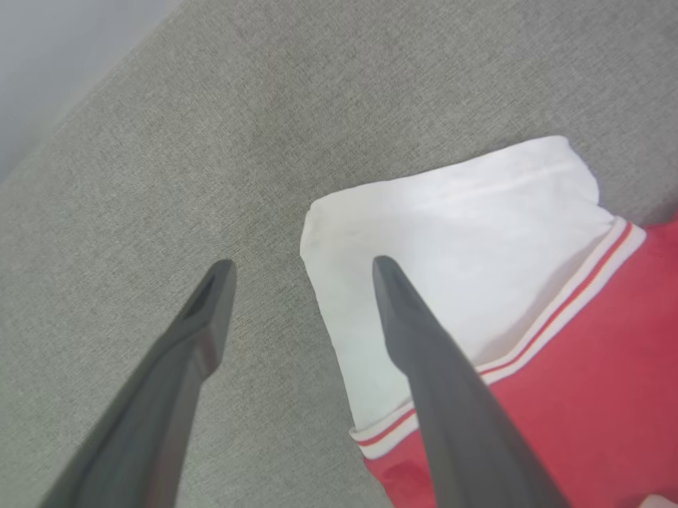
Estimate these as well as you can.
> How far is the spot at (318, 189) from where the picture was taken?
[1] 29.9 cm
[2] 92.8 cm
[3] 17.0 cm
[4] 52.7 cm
3
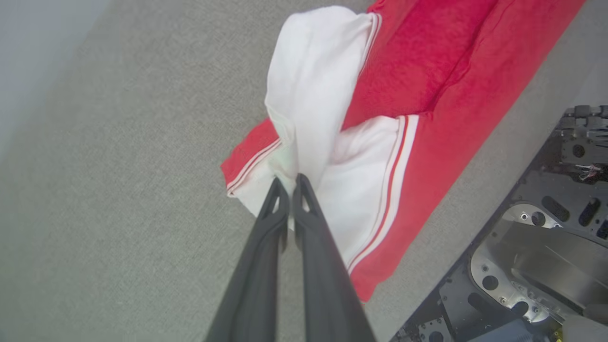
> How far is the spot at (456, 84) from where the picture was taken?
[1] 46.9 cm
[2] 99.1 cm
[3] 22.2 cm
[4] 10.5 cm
3
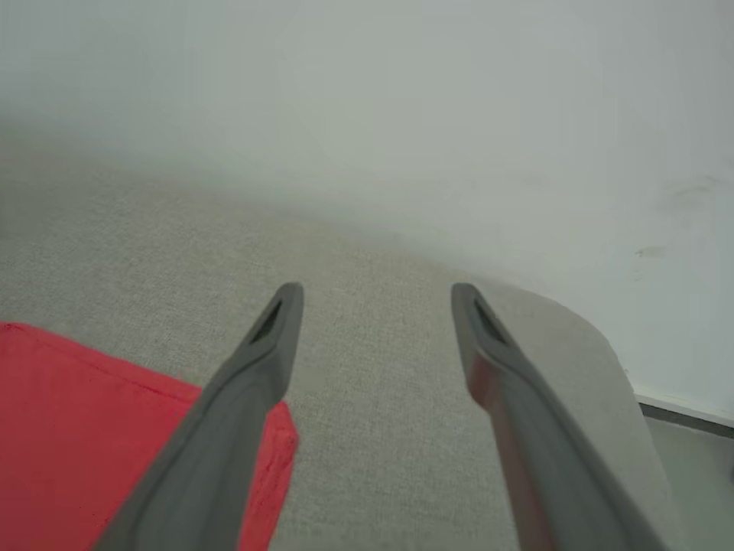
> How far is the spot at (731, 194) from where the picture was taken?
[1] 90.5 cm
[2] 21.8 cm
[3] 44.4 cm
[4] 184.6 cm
3
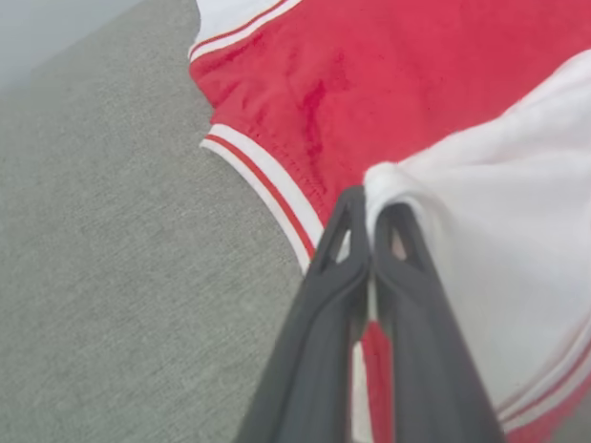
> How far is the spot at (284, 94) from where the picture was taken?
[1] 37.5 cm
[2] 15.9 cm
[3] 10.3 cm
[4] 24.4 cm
4
